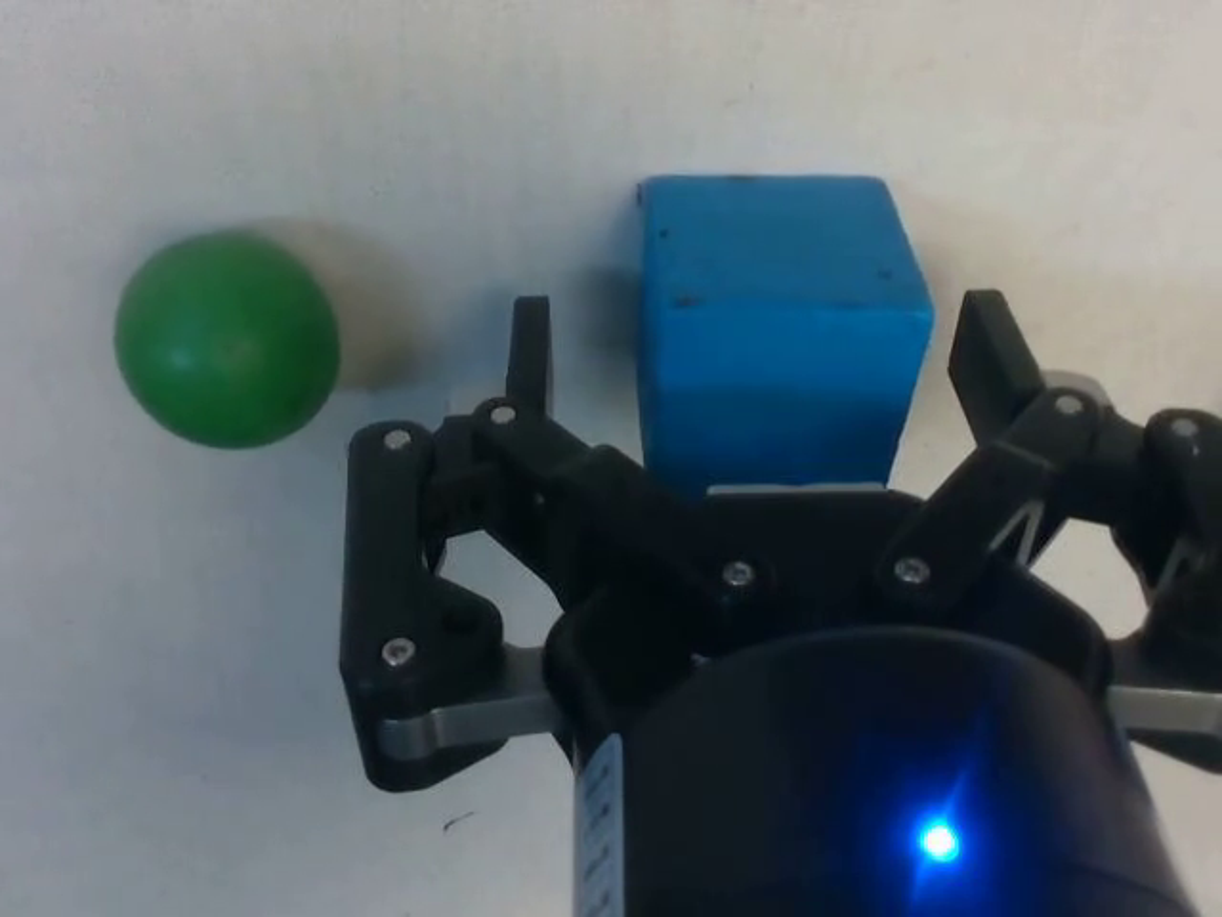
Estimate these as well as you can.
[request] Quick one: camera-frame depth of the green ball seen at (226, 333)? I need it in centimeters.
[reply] 22.2 centimeters
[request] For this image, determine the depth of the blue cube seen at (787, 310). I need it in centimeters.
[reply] 20.6 centimeters
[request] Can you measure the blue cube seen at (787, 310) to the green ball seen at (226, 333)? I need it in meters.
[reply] 0.106 meters
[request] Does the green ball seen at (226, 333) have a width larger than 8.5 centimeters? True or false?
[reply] false
